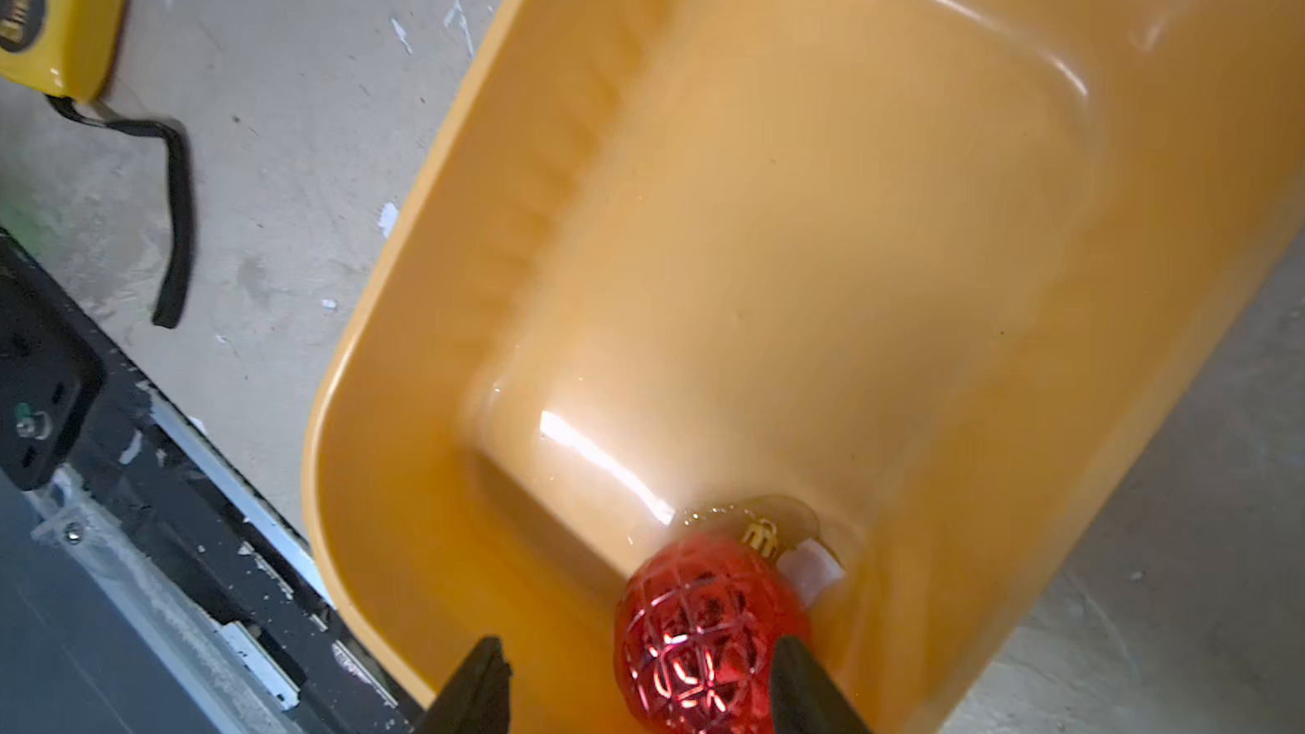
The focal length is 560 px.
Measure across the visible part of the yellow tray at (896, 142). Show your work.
True size ≈ 16.6 cm
Opposite edges: (490, 31), (1127, 467)
Apparent size = √((1127 − 490)² + (467 − 31)²) = 772 px
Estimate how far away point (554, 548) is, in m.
0.201
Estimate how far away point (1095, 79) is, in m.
0.152
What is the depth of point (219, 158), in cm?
25.3
